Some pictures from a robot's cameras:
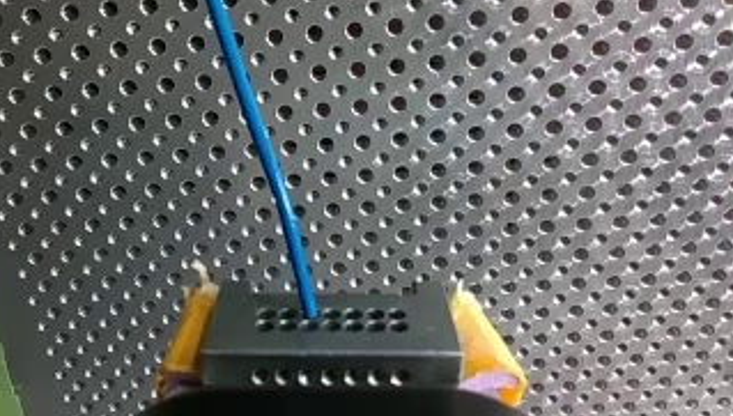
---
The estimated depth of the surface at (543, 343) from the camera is 44.2 cm.
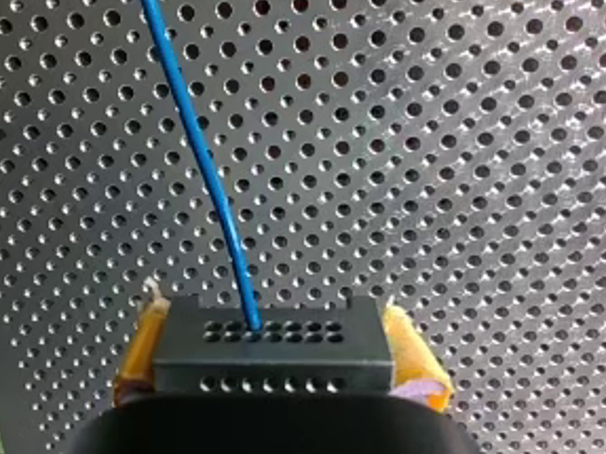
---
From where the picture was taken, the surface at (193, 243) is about 40.0 cm away.
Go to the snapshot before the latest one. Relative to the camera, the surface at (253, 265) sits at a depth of 41.0 cm.
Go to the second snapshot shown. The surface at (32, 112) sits 35.9 cm from the camera.
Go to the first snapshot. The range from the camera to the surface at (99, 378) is 44.9 cm.
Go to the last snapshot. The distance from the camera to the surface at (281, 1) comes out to 33.3 cm.
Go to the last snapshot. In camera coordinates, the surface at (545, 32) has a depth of 34.3 cm.
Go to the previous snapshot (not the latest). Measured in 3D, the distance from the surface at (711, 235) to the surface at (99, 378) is 38.6 cm.
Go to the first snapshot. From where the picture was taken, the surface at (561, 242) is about 41.0 cm away.
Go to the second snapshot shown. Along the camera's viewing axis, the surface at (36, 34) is 33.9 cm out.
